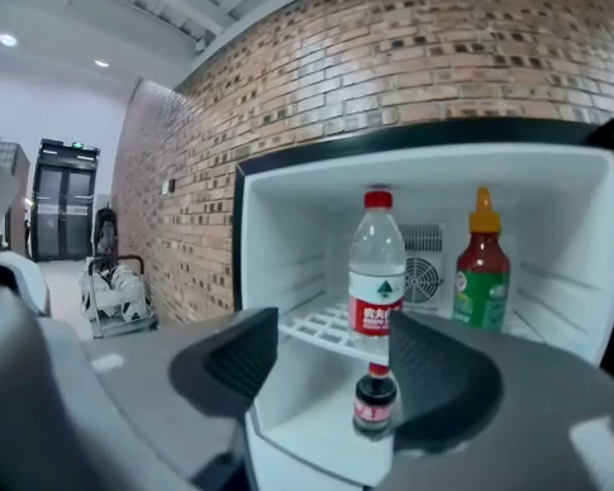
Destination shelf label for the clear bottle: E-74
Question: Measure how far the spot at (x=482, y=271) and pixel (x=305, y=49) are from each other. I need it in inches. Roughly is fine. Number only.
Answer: 39

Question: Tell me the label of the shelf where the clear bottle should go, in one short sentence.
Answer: The clear bottle should go to shelf E-74.

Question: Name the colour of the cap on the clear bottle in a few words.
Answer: Bright red

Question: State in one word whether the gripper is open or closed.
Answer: Open

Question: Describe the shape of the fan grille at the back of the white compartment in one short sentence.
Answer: The fan grille is round.

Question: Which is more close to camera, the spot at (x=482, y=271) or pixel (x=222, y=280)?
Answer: spot at (x=482, y=271)

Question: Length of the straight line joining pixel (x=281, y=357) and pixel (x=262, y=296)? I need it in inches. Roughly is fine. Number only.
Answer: 5

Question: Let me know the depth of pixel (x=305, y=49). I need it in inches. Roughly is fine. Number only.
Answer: 23

